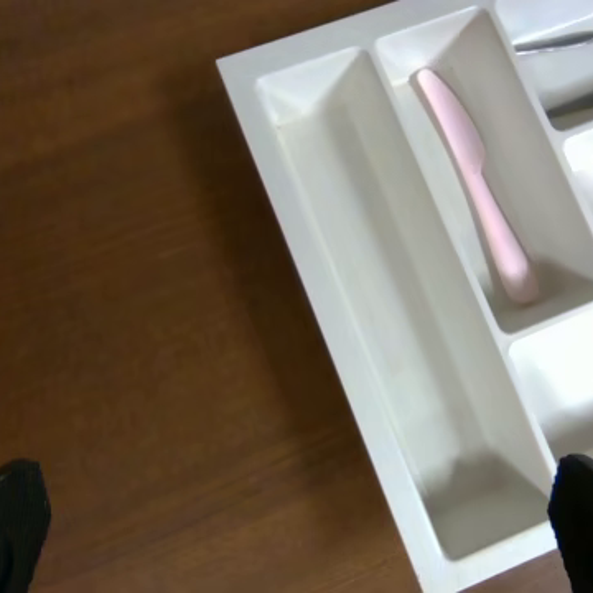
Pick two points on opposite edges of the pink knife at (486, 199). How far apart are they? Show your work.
Physical size ≈ 17.3 cm
Edge pixels: (432, 71), (529, 301)
Size in the image = sqrt((529 - 432)^2 + (301 - 71)^2) = 250 px
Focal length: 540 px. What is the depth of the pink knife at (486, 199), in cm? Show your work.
Depth = focal length * physical size / size in the image = 540 * 17.3 / 250 = 37.4 cm
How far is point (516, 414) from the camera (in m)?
0.31
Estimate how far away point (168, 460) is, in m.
0.34
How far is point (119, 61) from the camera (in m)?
0.37
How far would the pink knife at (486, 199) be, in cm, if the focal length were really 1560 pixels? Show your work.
Depth = focal length * physical size / size in the image = 1560 * 17.3 / 250 = 108.0 cm
